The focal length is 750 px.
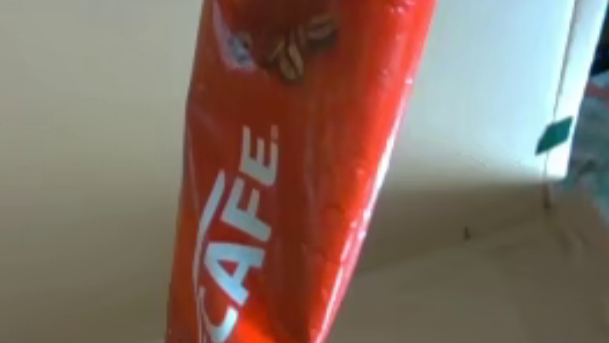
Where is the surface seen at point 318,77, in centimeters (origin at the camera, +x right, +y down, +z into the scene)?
(0.1, -1.1, 8.7)

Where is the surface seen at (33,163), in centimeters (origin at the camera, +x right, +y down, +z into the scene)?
(-24.0, -0.7, 64.4)

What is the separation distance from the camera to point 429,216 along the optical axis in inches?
35.03

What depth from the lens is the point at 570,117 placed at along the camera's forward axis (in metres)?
0.82

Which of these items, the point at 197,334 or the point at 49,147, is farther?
the point at 49,147

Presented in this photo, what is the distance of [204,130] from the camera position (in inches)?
3.86

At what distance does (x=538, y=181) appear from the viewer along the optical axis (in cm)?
90.2

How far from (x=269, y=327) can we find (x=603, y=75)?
2.85 meters

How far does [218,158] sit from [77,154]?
0.59 m

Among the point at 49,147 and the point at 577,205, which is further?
the point at 577,205

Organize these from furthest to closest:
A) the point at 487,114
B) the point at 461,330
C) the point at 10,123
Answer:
the point at 461,330 > the point at 487,114 > the point at 10,123

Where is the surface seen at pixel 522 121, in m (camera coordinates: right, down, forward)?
(0.219, -0.049, 0.802)

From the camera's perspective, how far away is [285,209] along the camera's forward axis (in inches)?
3.54

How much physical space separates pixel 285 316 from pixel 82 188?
0.64 meters

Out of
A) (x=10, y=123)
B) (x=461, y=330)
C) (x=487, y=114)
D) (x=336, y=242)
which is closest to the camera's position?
(x=336, y=242)

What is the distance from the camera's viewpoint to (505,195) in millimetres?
906

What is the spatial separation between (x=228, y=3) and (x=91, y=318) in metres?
0.84

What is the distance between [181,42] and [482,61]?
0.28 meters

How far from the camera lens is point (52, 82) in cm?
58.2

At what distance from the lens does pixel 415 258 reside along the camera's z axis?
0.90 metres

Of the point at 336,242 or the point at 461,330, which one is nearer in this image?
the point at 336,242

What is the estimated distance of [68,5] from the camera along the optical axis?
1.746 feet

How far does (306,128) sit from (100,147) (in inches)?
23.35
